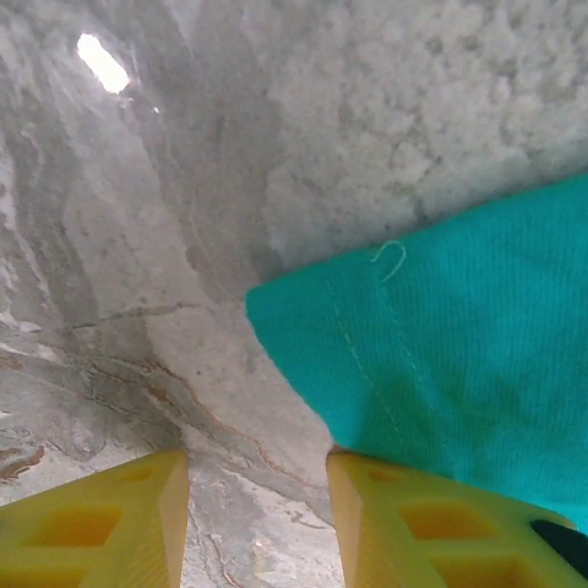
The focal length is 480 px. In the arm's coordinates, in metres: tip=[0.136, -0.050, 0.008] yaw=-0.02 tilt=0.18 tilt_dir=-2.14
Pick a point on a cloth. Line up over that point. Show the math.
Cloth: pixel (464, 349)
Going straight down, the gripper lands at: (259, 471)
Error right in the image ~ 0.030 m
Error up in the image ~ 0.037 m
Image right, in the arm's axes = (cos(yaw), sin(yaw)) = (cos(-0.02), sin(-0.02)) = (1.000, -0.020)
Image up, in the arm's axes = (-sin(yaw), cos(yaw)) = (0.020, 1.000)
Move = error right * image right + error up * image up = 0.030 * (1.000, -0.020) + 0.037 * (0.020, 1.000) = (0.031, 0.036) m
Goal = tip + move = (0.136, -0.050) + (0.031, 0.036) = (0.167, -0.014) m
Length of the move = sqrt(0.031**2 + 0.036**2) = 0.048 m
Already lined up (within 0.02 m)? 0.048 >= 0.02, so no
